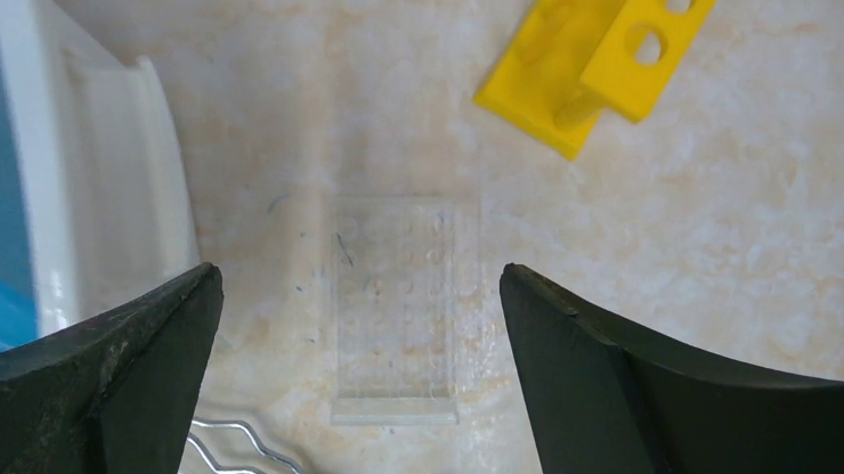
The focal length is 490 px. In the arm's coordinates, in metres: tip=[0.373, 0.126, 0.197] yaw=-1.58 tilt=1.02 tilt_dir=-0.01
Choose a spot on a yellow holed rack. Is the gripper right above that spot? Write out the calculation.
Yellow holed rack: pixel (613, 23)
Going straight down, the gripper lands at: (370, 275)
Gap right in the picture ~ 0.122 m
Gap up in the picture ~ 0.124 m
Picture right, in the arm's axes = (cos(yaw), sin(yaw)) = (cos(-1.58), sin(-1.58)) = (-0.009, -1.000)
Picture up, in the arm's axes = (-sin(yaw), cos(yaw)) = (1.000, -0.009)
Move = gap right * picture right + gap up * picture up = 0.122 * (-0.009, -1.000) + 0.124 * (1.000, -0.009) = (0.123, -0.123) m
New position = tip + move = (0.373, 0.126) + (0.123, -0.123) = (0.496, 0.003) m
Length of the move = sqrt(0.123**2 + (-0.123)**2) = 0.174 m
Lined up (within 0.02 m)? 0.174 >= 0.02, so no
